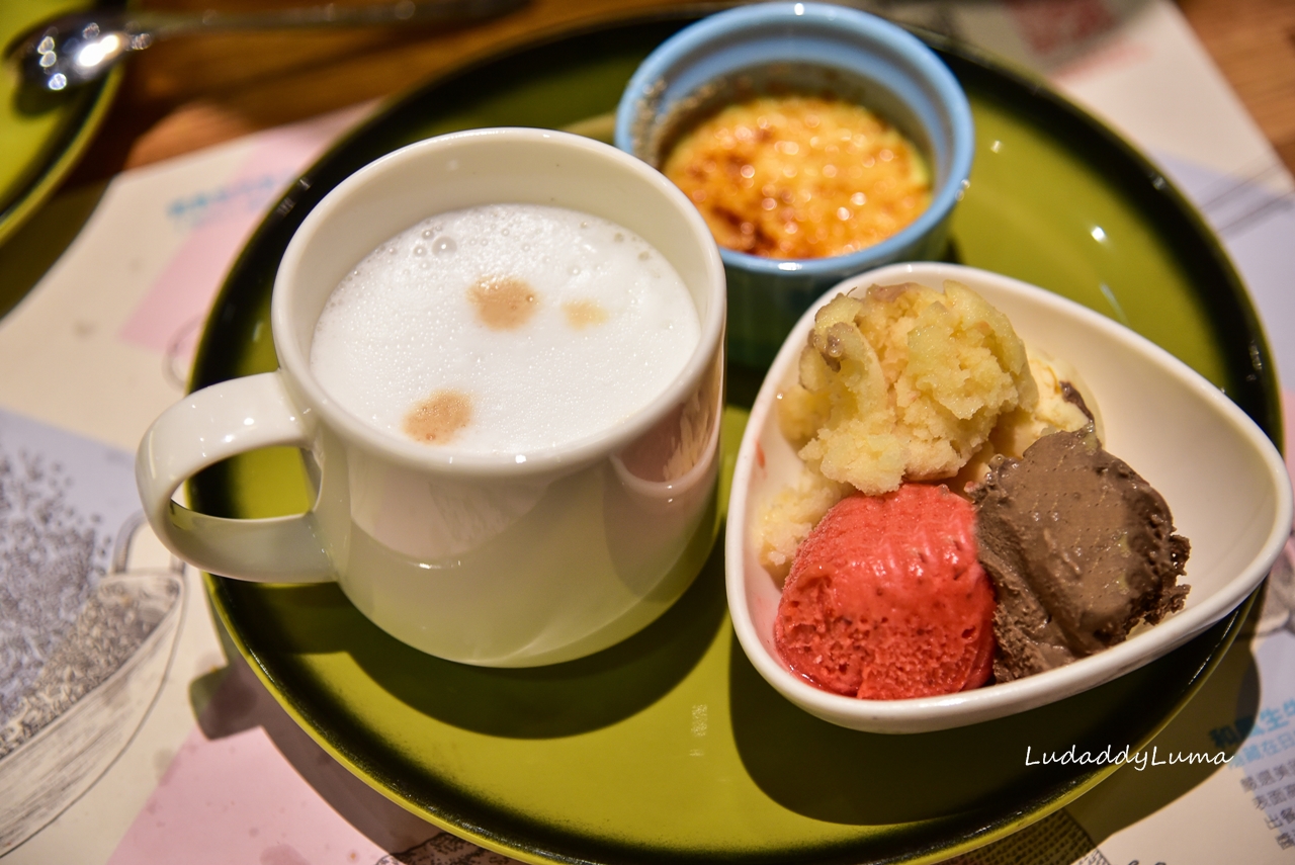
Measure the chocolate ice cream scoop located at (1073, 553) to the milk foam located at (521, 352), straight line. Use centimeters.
About 10.8 centimeters
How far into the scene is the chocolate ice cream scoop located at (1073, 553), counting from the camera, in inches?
About 8.6 inches
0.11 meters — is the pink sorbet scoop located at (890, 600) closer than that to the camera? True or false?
False
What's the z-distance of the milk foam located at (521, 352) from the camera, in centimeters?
About 22.9 centimeters
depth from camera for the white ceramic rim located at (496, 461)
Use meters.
About 0.191 meters
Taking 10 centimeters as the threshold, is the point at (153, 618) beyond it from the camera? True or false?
True
